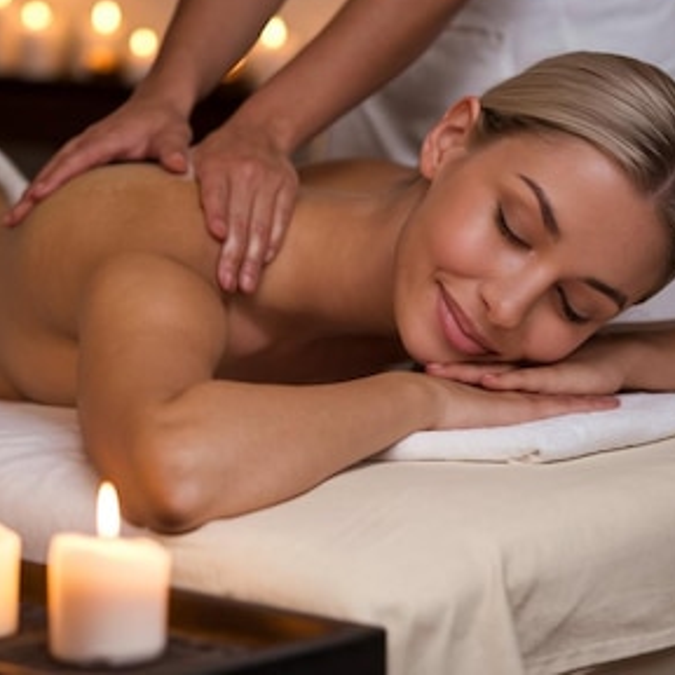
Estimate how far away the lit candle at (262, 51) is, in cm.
447.7
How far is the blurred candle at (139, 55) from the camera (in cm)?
475.0
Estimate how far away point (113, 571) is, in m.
1.43
